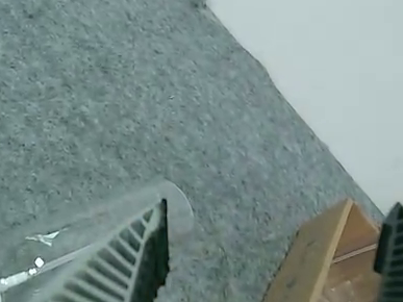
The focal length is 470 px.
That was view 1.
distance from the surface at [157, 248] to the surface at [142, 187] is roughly 189 mm
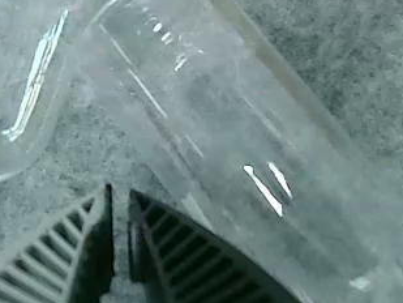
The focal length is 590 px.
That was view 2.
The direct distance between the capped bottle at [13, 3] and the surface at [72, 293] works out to 118 mm.
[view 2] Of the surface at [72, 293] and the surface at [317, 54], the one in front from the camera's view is the surface at [72, 293].
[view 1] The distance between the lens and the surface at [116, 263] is 104 mm.
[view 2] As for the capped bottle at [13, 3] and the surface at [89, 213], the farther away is the capped bottle at [13, 3].
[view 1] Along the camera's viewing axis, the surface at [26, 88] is 288 mm out.
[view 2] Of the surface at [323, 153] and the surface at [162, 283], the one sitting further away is the surface at [323, 153].
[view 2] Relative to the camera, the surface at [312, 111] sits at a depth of 173 mm.
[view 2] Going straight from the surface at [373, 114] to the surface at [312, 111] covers 18 mm.
